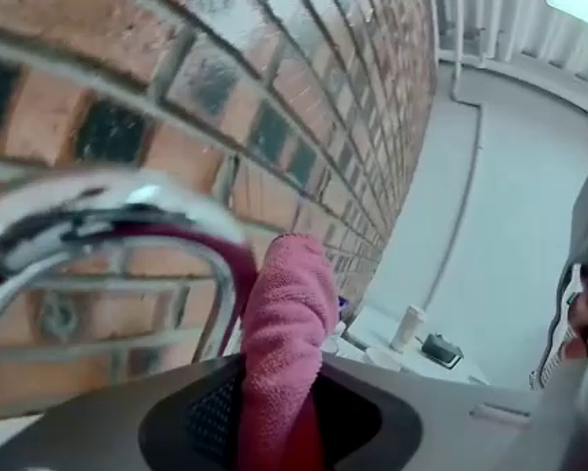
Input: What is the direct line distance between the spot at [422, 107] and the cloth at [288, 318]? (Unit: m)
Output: 1.221 m
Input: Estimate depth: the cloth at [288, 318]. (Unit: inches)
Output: 3.3 in
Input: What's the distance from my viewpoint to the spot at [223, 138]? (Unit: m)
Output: 0.148 m
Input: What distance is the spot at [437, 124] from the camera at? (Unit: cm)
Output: 123.8 cm
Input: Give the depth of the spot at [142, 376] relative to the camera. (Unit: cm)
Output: 14.6 cm
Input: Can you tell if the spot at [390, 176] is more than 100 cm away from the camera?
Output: nope
